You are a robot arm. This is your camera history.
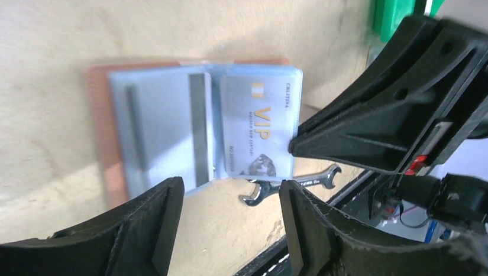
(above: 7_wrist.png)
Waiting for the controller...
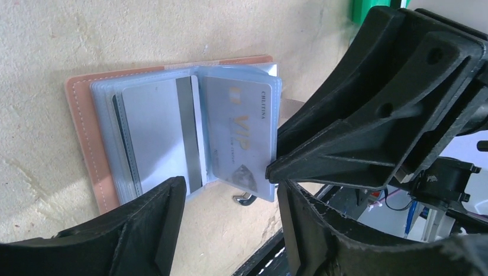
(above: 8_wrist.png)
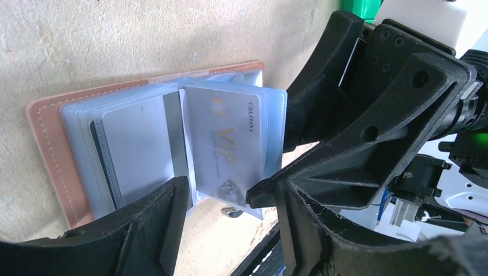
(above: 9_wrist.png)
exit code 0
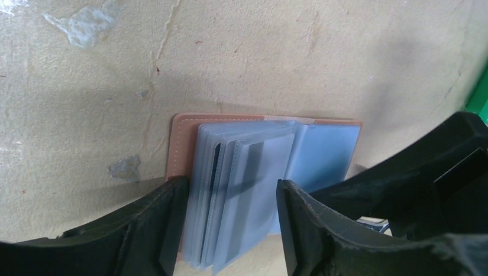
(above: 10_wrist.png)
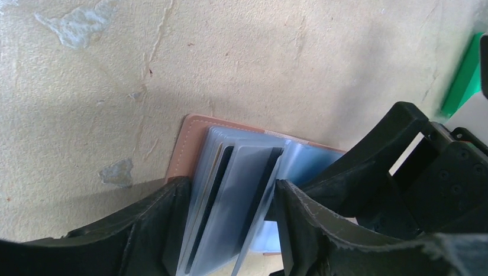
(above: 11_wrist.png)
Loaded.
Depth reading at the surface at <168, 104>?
13.3 cm.
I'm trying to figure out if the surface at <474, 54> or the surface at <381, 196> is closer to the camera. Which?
The surface at <381, 196>.
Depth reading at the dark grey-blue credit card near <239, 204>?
16.7 cm.
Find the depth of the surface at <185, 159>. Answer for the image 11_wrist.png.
15.0 cm.
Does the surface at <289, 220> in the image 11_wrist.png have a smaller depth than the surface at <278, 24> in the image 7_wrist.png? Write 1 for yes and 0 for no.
1
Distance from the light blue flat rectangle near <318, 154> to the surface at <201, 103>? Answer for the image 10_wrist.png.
9.8 cm.
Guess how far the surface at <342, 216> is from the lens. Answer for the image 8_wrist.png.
8.7 cm.
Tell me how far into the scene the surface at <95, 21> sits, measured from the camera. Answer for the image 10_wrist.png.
10.4 cm.
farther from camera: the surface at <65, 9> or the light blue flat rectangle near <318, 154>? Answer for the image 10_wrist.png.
The light blue flat rectangle near <318, 154>.
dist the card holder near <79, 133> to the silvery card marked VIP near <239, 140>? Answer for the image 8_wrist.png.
9.7 cm.
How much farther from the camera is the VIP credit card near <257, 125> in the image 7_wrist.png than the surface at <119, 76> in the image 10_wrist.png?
7.5 cm.
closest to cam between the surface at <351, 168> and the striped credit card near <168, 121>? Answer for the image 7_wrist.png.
The striped credit card near <168, 121>.
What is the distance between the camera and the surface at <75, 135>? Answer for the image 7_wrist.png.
15.2 cm.
